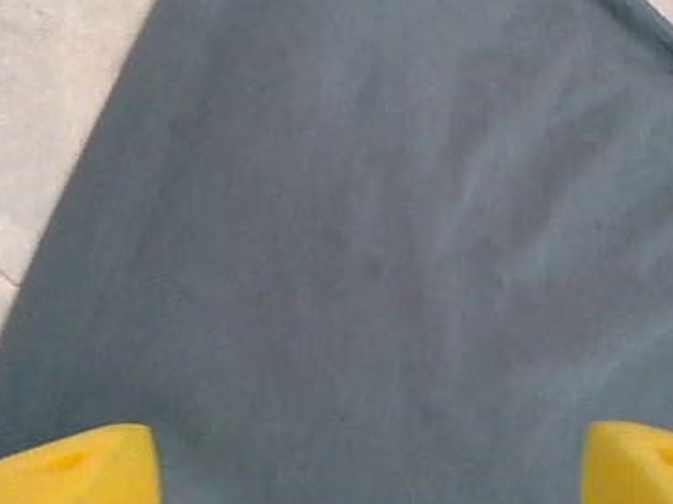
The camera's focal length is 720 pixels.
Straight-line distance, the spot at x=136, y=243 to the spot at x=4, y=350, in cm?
5.0
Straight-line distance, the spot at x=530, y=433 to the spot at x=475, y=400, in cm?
3.4
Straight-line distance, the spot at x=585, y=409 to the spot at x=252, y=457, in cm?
17.5
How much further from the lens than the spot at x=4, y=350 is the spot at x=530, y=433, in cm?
11.0
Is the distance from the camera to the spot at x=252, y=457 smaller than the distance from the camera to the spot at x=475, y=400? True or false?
True
